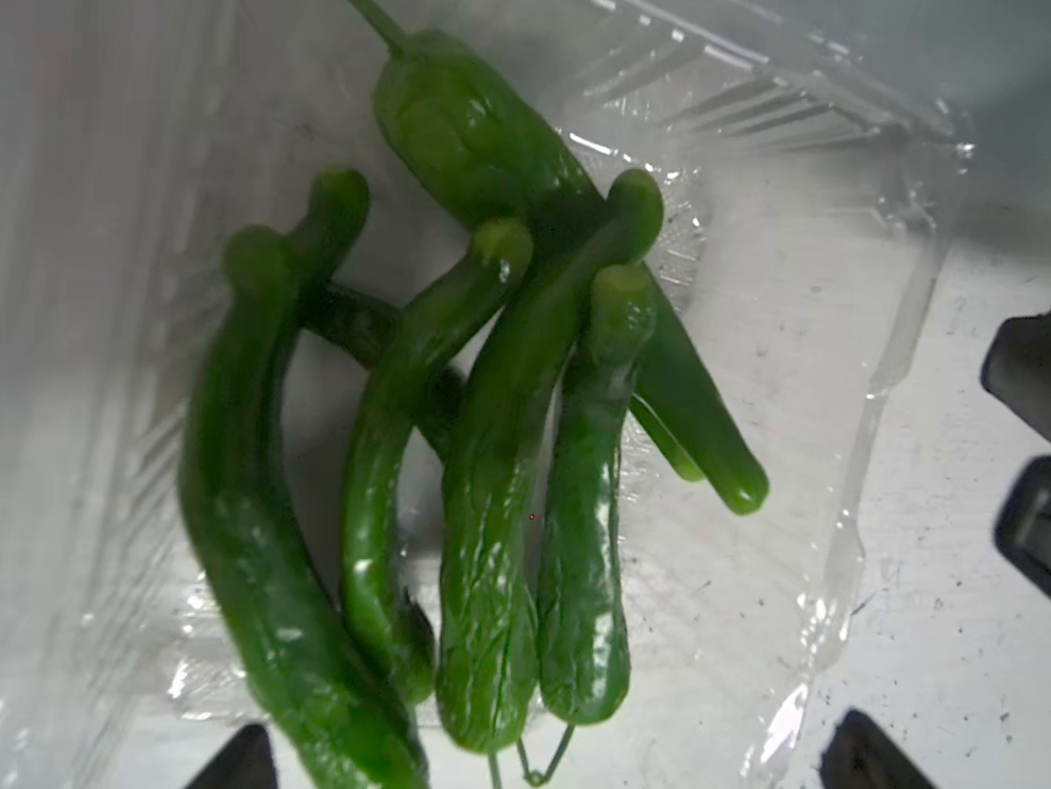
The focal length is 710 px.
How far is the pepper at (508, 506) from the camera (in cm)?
12.4
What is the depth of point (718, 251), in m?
0.175
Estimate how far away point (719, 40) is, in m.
0.164
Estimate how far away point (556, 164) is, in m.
0.126
